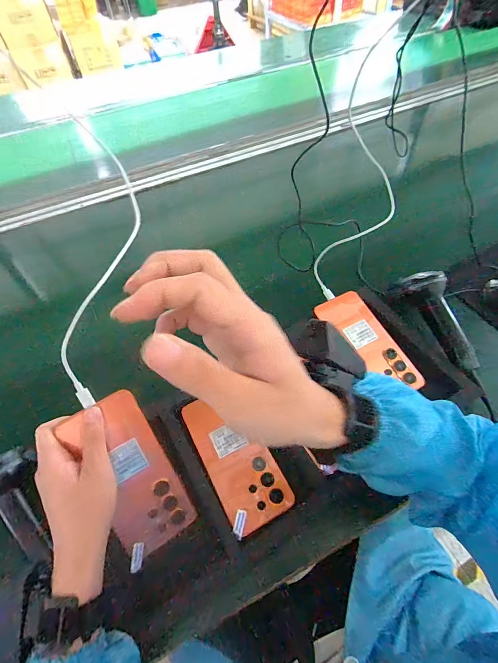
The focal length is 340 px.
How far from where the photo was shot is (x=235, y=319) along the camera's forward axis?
0.582 feet

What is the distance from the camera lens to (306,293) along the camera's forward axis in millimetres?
544

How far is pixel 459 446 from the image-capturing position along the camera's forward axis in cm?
28.9

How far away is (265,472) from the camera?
402 mm

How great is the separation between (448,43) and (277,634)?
1961 millimetres

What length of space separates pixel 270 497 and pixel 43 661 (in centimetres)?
23.2

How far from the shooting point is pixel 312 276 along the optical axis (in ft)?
1.77

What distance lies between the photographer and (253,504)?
0.39 m

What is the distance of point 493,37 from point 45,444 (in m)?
1.93

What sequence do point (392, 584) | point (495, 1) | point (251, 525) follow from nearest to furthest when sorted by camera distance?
point (251, 525)
point (392, 584)
point (495, 1)

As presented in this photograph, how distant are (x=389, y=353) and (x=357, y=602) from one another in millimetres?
346

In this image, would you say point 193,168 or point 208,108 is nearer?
point 193,168

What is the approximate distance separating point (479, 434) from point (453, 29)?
1.79 m

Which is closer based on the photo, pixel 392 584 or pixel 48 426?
pixel 48 426

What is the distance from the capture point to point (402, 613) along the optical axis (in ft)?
1.46

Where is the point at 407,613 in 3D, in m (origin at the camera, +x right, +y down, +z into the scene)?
(0.208, 0.370, 0.446)

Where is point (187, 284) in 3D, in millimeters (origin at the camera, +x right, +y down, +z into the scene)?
(-31, -24, 171)

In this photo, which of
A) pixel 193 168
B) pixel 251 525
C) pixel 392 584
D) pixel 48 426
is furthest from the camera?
pixel 193 168

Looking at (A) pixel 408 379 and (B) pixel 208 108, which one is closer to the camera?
(A) pixel 408 379

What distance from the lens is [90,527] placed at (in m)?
0.30

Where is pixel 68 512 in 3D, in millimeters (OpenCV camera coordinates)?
(-155, 155, 291)

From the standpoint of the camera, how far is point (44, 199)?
0.85 m

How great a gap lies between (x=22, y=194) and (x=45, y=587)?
1216 mm
